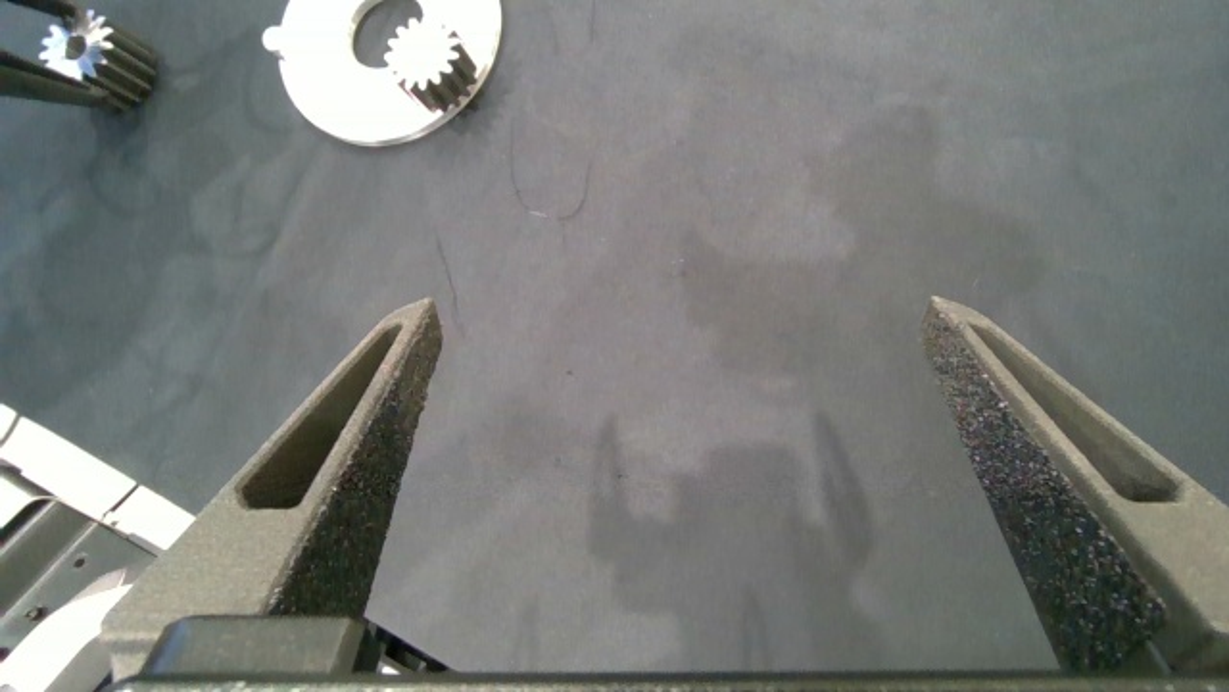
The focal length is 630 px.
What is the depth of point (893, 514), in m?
0.284
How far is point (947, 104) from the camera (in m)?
0.304
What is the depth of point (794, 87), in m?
0.319
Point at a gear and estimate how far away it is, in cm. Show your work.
Pixel: (429, 60)
Edge pixels: (402, 84), (461, 44)
Span in the image = √((461 - 402)² + (84 - 44)²) = 71 px
Physical span ≈ 3.6 cm
Depth = focal length × physical span / span in the image = 630 × 3.6 / 71 = 31.9 cm
